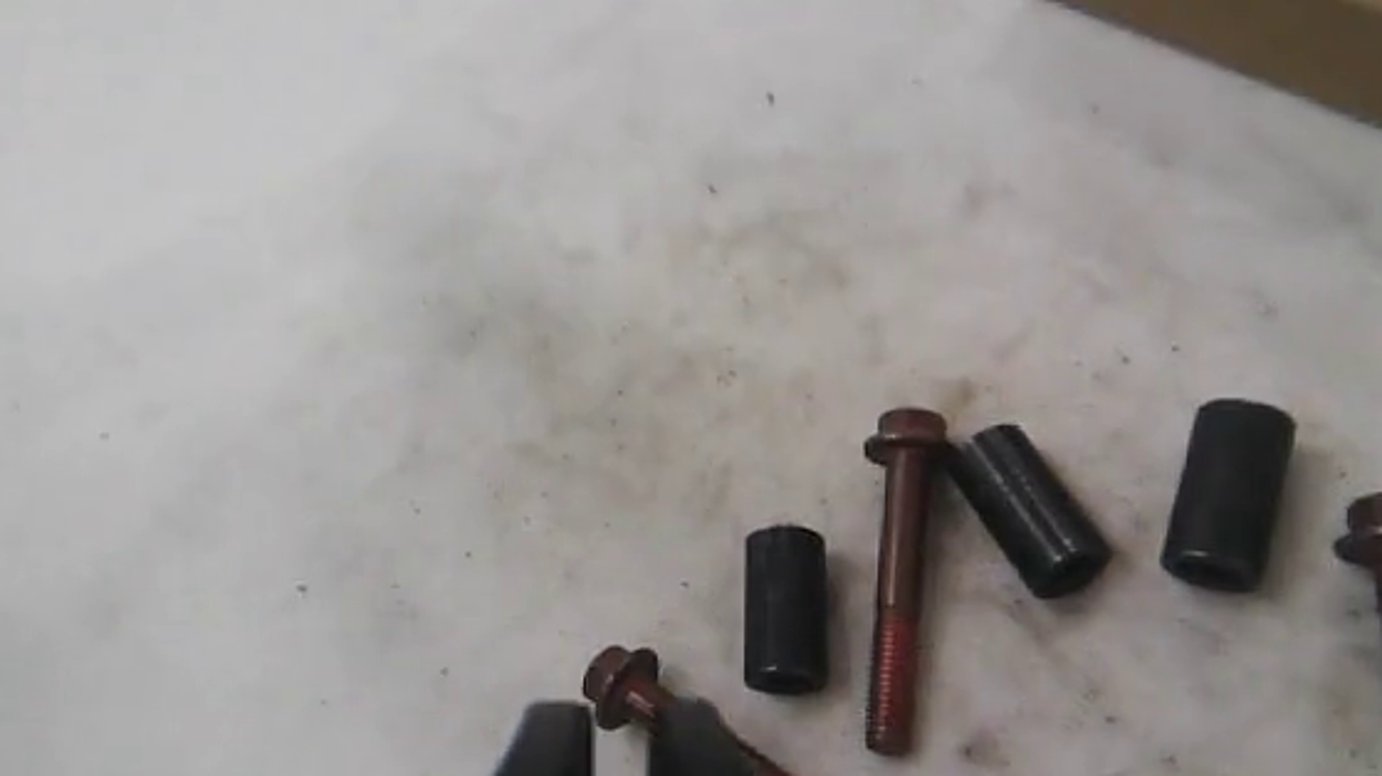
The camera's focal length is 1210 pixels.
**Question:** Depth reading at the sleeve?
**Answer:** 10.2 inches

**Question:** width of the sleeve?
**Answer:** 0.7 inches

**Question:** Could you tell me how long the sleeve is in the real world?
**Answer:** 1.5 inches

